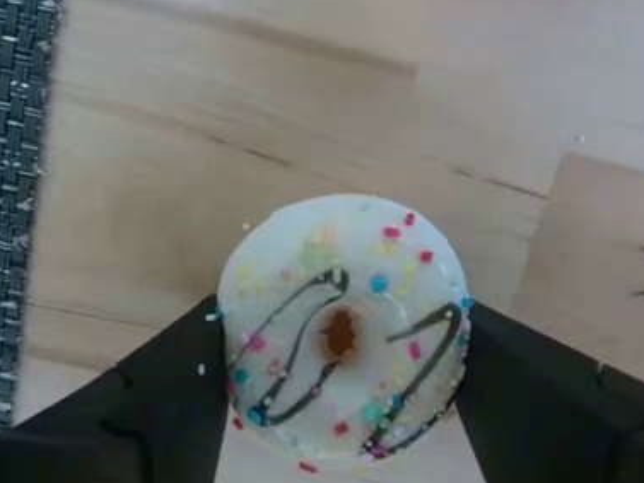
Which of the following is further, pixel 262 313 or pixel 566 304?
pixel 566 304

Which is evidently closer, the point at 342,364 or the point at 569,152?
the point at 342,364

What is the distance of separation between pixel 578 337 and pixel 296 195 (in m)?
0.070

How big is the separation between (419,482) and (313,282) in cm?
6.7

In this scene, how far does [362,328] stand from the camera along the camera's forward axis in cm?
9.4

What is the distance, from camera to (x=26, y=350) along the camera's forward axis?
114 millimetres

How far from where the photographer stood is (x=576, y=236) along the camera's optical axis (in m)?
0.120

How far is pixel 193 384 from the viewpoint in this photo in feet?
0.249

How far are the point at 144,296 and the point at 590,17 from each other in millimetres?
104

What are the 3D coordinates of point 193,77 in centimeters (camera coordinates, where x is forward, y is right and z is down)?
(10.3, -2.4, -3.1)

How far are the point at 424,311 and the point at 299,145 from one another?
40 millimetres

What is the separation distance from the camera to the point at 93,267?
0.365 feet

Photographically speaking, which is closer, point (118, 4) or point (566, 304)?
point (118, 4)

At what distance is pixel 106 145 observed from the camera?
0.104 meters

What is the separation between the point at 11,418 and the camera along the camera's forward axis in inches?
4.56

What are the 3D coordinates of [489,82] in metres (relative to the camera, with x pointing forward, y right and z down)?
(0.110, 0.033, -0.031)

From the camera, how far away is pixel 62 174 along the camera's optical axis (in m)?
0.104

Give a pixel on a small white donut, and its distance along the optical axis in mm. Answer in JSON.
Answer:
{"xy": [342, 331], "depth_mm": 94}
